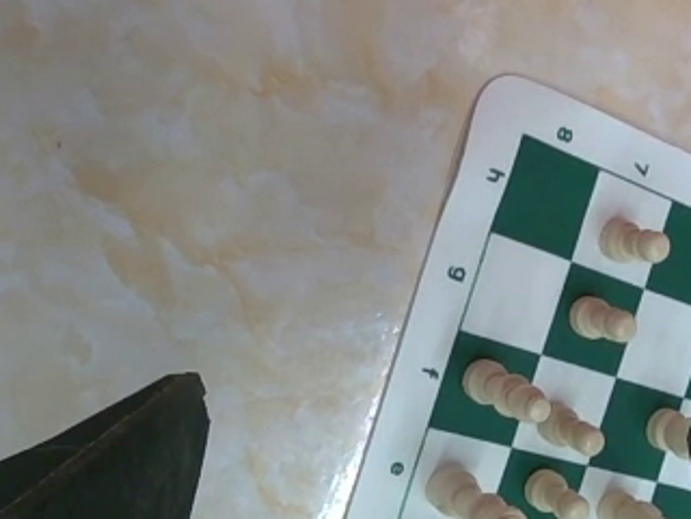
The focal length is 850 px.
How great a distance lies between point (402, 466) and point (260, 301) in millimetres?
80

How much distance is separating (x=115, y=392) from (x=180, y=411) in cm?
13.8

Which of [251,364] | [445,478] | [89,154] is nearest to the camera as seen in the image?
[89,154]

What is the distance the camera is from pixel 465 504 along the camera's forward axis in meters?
0.285

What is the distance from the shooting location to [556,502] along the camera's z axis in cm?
30.5

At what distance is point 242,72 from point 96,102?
45 mm

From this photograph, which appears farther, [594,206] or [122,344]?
[594,206]

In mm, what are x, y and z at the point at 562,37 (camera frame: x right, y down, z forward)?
(79, -81, 304)

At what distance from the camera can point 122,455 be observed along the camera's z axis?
117 mm

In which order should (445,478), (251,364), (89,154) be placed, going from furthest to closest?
(445,478) → (251,364) → (89,154)

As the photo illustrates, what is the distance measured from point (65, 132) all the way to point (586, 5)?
18.5 centimetres

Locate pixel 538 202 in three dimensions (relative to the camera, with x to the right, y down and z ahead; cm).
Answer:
(7.1, -2.1, 30.7)

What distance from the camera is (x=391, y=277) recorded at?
29.3 cm

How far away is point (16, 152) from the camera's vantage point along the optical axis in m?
0.255

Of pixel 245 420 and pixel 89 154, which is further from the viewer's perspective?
pixel 245 420

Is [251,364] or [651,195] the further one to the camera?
[651,195]

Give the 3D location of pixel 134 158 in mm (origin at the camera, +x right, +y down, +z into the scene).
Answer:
(-63, -30, 264)

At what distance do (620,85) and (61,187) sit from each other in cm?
20.0

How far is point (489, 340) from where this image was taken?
1.004ft

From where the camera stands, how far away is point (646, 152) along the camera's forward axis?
31.9 centimetres

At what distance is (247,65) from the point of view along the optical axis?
0.892 ft

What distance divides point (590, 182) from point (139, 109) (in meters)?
0.162

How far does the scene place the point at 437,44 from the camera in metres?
0.290
